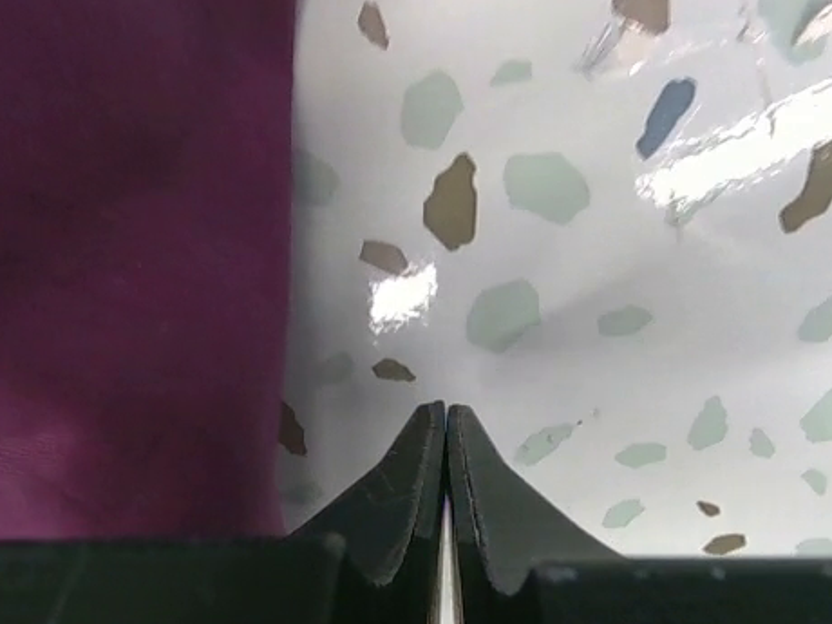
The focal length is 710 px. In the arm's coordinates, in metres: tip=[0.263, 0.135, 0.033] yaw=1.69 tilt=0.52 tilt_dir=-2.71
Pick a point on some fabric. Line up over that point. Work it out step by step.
Fabric: at (78, 53)
Going straight down, the gripper lands at: (462, 376)
Gap right in the picture ≈ -0.052 m
Gap up in the picture ≈ 0.073 m
Picture right, in the arm's axes = (cos(yaw), sin(yaw)) = (cos(1.69), sin(1.69)) = (-0.119, 0.993)
Picture up, in the arm's axes = (-sin(yaw), cos(yaw)) = (-0.993, -0.119)
Move = gap right · picture right + gap up · picture up = -0.052 · (-0.119, 0.993) + 0.073 · (-0.993, -0.119) = (-0.066, -0.060) m
New position = tip + move = (0.263, 0.135) + (-0.066, -0.060) = (0.197, 0.075) m
Length of the move = √((-0.066)² + (-0.060)²) = 0.089 m
Lined up before the move (within 0.02 m)? 0.089 ≥ 0.02, so no
